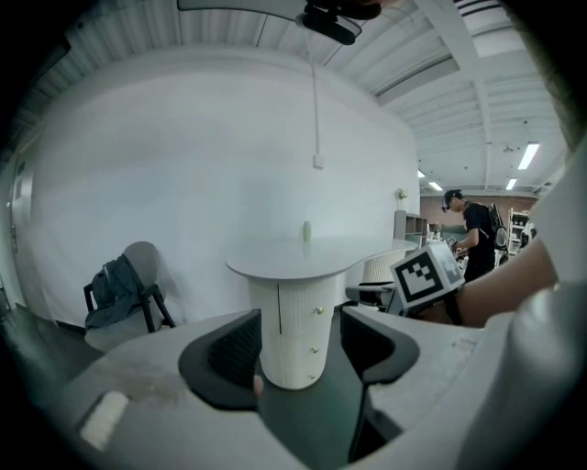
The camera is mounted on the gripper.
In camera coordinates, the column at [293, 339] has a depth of 43.2 centimetres.
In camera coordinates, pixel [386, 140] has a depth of 130.4 centimetres.
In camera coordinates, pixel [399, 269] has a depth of 16.8 centimetres.
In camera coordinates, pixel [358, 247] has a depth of 67.8 centimetres.
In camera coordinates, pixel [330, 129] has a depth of 98.9 centimetres.
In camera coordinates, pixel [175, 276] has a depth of 67.6 centimetres.
